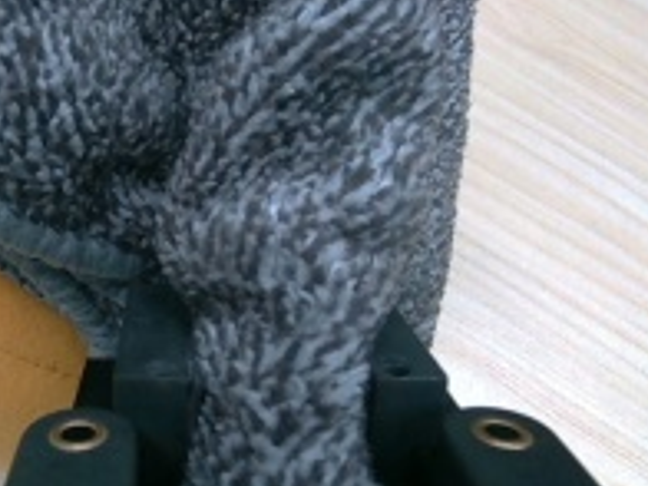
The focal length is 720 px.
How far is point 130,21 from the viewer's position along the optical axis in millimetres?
79

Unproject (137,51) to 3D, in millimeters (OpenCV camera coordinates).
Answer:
(-21, -22, 79)

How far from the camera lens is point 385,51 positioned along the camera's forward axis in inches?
2.92

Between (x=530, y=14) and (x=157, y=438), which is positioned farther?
(x=530, y=14)

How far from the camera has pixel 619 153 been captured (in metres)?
0.301

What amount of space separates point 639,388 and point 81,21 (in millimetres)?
223

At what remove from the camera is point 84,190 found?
0.081m

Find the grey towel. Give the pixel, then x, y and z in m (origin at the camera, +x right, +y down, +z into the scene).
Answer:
(147, 90), at (-0.020, -0.017, 0.080)

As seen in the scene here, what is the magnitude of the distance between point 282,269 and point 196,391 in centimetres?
1.5

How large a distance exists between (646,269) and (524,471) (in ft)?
0.742

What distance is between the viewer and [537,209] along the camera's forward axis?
27.2 centimetres

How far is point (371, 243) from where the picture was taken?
0.248 feet

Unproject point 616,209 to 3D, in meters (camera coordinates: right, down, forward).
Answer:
(0.103, -0.011, 0.285)

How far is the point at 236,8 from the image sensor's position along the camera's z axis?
7.7 cm

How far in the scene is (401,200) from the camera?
0.250 ft

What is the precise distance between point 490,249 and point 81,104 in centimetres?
19.8

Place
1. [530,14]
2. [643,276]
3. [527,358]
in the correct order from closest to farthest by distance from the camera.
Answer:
[527,358] → [643,276] → [530,14]

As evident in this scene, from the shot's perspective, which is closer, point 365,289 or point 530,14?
point 365,289
